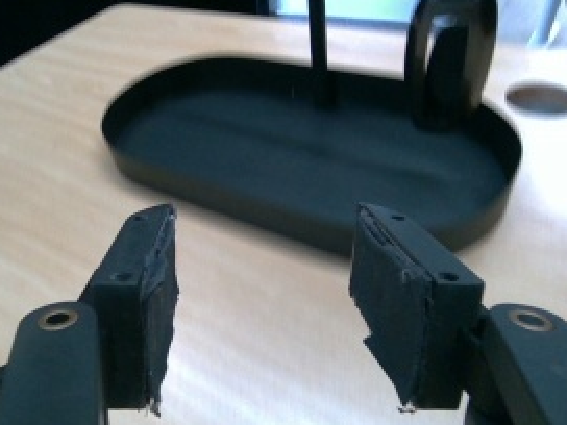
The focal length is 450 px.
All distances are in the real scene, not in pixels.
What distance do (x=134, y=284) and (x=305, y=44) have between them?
445 millimetres

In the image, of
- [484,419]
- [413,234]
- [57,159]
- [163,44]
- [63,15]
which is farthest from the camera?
[63,15]

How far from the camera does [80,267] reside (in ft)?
0.893

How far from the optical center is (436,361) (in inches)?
3.04

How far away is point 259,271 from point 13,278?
0.158 metres

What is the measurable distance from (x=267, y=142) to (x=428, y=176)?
0.117m

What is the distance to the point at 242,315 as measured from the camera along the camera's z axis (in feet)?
0.788

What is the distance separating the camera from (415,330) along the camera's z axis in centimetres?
7.8

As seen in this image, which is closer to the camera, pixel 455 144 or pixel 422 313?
pixel 422 313

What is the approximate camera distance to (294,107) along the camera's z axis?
38.0 centimetres

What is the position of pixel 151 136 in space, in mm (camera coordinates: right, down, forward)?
(-111, -64, 369)

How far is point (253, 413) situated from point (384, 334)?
0.447 ft

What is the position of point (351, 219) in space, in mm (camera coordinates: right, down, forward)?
(40, 4, 283)

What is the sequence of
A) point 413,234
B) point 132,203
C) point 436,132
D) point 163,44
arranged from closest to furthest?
point 413,234 < point 132,203 < point 436,132 < point 163,44

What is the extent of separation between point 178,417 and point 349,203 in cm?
16.2

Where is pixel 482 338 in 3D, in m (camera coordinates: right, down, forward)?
(0.030, 0.019, 0.072)

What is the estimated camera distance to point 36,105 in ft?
1.417

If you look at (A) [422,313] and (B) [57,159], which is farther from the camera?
(B) [57,159]

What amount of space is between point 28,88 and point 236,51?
0.230 metres

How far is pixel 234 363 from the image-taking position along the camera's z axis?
22.1cm

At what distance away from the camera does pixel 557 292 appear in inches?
9.47

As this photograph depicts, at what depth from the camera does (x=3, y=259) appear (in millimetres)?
282

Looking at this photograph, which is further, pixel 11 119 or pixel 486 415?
pixel 11 119
